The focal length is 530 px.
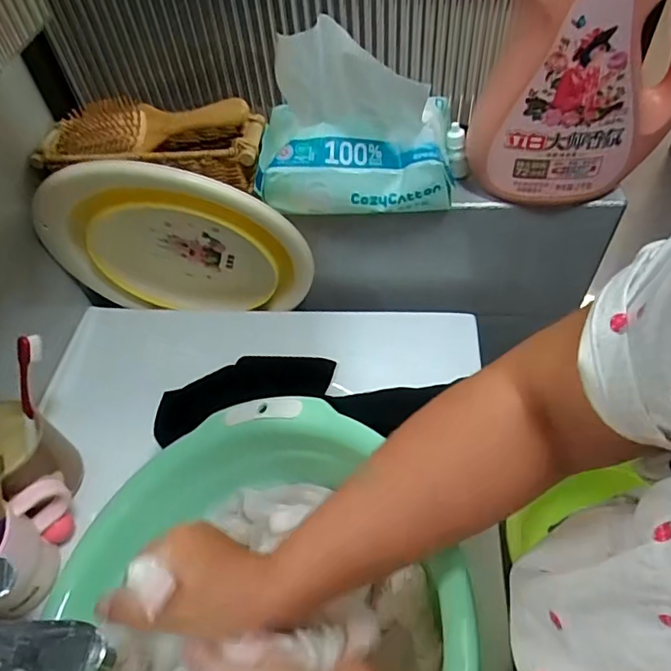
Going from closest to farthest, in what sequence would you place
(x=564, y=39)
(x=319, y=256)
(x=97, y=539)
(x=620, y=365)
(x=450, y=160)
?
1. (x=620, y=365)
2. (x=564, y=39)
3. (x=97, y=539)
4. (x=450, y=160)
5. (x=319, y=256)

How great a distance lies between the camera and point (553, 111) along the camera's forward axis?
0.47 m

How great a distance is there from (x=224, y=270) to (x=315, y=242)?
0.12 meters

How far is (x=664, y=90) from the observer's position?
0.48 meters

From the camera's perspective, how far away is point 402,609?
43.2 cm

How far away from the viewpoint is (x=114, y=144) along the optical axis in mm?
557

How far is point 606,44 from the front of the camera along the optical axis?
41.8 cm

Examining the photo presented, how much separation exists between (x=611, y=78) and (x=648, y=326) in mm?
314

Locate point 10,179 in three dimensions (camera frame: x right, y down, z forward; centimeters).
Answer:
(-33.9, -16.3, 55.2)

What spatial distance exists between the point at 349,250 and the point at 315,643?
16.37 inches

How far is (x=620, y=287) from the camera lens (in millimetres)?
252

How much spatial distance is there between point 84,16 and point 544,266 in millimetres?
571

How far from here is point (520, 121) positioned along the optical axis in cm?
47.8

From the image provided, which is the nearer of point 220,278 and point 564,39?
point 564,39

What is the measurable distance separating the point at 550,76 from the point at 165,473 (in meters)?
0.49

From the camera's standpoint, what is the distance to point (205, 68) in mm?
586

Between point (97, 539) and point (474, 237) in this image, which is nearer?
point (97, 539)

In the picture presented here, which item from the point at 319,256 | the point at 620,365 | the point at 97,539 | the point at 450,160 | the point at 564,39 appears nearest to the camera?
the point at 620,365

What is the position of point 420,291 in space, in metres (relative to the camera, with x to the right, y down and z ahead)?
(0.107, -0.056, 0.669)

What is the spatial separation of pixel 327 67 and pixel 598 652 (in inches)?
18.26

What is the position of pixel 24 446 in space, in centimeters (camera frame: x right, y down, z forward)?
(-30.1, 10.7, 51.2)

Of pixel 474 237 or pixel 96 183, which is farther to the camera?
pixel 474 237

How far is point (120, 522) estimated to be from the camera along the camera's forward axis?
19.44 inches
